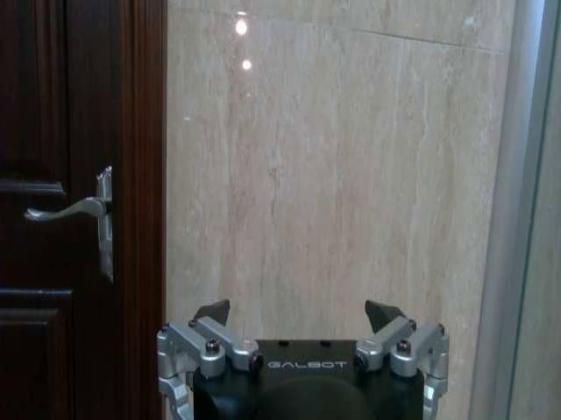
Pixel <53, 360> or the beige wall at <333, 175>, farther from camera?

pixel <53, 360>

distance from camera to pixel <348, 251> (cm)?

43.5 cm

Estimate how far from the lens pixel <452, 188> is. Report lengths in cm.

44.4 cm

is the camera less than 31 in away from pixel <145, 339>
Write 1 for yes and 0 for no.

1

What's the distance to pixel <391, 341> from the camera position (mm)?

136 mm

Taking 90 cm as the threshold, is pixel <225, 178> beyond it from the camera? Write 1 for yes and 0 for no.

0

